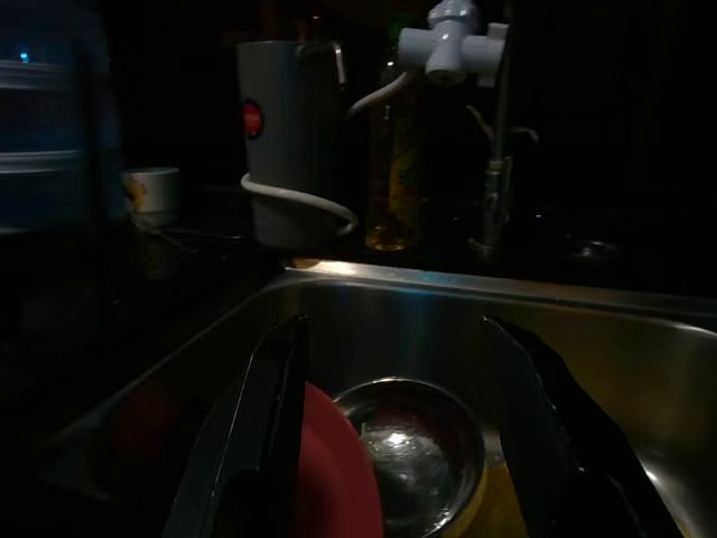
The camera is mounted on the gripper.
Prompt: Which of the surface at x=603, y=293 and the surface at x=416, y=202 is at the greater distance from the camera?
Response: surface at x=416, y=202

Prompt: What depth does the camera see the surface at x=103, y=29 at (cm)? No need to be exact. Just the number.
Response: 65

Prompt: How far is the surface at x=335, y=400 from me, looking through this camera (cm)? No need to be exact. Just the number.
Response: 44

